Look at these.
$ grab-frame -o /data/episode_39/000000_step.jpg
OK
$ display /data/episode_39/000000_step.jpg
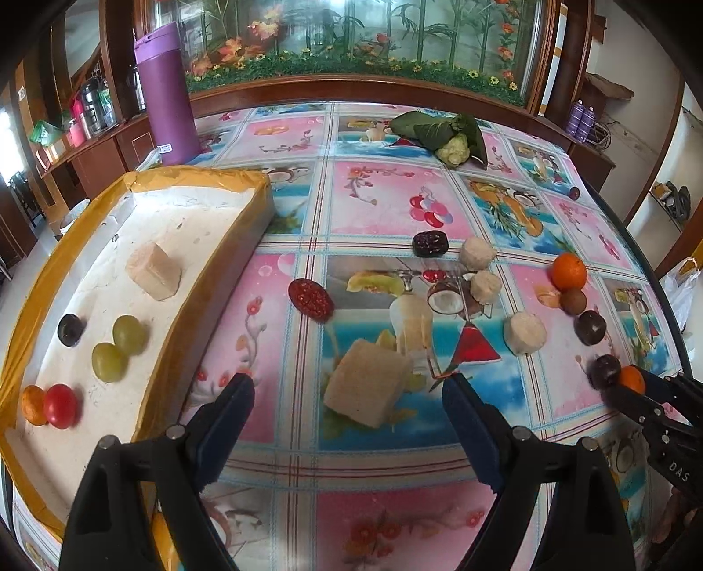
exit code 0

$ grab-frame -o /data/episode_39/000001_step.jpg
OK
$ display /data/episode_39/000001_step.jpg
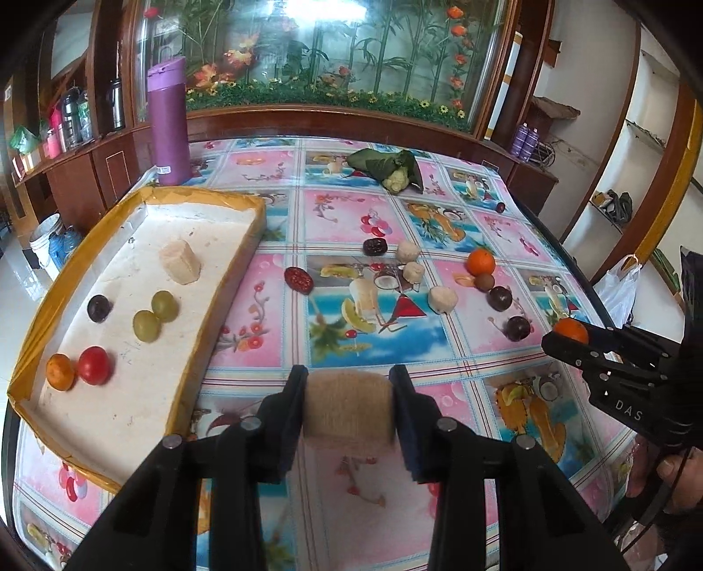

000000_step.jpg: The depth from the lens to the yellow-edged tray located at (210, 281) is 13.1 cm.
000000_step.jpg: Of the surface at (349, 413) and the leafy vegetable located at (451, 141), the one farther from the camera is the leafy vegetable located at (451, 141).
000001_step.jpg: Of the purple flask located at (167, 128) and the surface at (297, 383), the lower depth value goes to the surface at (297, 383).
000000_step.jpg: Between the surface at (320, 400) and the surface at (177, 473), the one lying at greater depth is the surface at (320, 400).
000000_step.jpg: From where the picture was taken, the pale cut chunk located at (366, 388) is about 10.6 cm away.
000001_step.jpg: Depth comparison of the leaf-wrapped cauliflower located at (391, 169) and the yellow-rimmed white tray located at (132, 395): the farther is the leaf-wrapped cauliflower.
